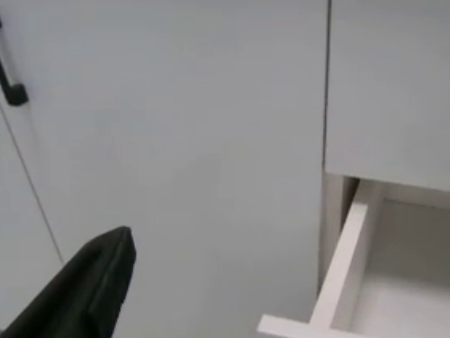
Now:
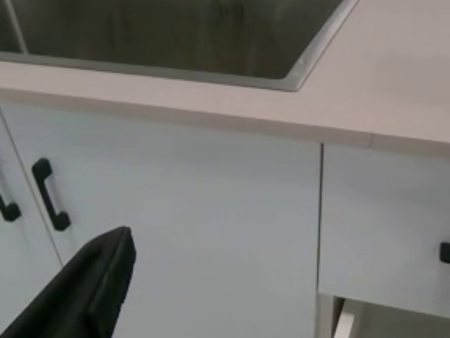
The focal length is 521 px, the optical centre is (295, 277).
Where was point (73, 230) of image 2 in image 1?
[31, 108]
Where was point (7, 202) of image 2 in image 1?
out of view
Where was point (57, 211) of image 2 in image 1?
[11, 82]
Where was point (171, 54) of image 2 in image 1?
out of view
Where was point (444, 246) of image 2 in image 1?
out of view
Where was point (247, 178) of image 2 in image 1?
[236, 7]
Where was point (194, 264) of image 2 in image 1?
[174, 143]
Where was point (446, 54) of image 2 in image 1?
out of view
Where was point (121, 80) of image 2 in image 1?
out of view
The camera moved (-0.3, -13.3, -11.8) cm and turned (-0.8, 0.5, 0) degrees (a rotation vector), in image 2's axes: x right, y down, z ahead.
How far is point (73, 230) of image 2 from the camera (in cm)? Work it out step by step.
In image 1: (31, 108)
Lens distortion: small
Without the rotation = (31, 108) rotated by (0.8, -0.5, 0) degrees = (24, 99)
Parallax in y = 99 − 230 = -131 px
Pixels from centre = 99 − 277 = -178 px
Depth = (focal length × move down − pixels from centre × move ahead) ÷ parallax = (521 × (-13.3) − (-178) × (-11.8)) ÷ (-131) = (-6929.3 − 2100.4) ÷ (-131) = -9029.7 ÷ (-131) = 68.9 cm
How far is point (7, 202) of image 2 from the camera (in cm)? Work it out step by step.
In image 1: out of view, so can't triangulate
Estimated depth ≈ 68.0 cm
